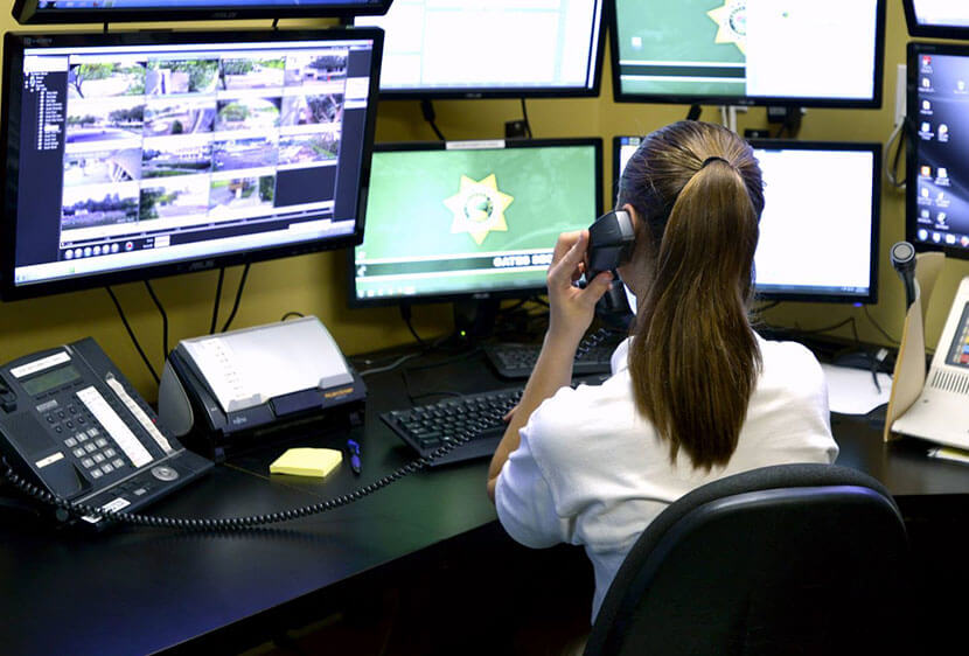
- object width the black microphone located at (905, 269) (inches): 1.3
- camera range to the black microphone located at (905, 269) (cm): 306.4
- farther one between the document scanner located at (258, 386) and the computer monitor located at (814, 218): computer monitor
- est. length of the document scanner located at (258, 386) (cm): 33.3
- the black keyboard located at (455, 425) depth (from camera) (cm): 300.0
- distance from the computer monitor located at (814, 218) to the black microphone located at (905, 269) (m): 0.396
